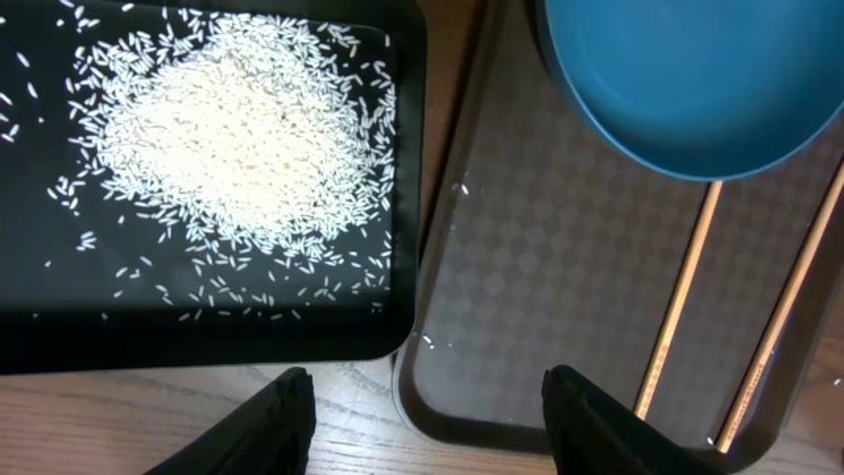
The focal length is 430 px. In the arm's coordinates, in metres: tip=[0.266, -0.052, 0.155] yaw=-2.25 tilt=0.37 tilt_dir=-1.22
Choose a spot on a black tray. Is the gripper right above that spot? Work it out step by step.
Black tray: pixel (62, 341)
Going straight down, the gripper lands at: (369, 256)
Offset right in the picture: about -0.162 m
Offset up in the picture: about -0.041 m
Picture right, in the arm's axes = (cos(yaw), sin(yaw)) = (cos(-2.25), sin(-2.25)) = (-0.628, -0.778)
Picture up, in the arm's axes = (-sin(yaw), cos(yaw)) = (0.778, -0.628)
Move = offset right * picture right + offset up * picture up = -0.162 * (-0.628, -0.778) + (-0.041) * (0.778, -0.628) = (0.070, 0.152) m
New position = tip + move = (0.266, -0.052) + (0.070, 0.152) = (0.336, 0.100) m
Distance to move = sqrt(0.070^2 + 0.152^2) = 0.167 m
Lined up (within 0.02 m)? 0.167 >= 0.02, so no
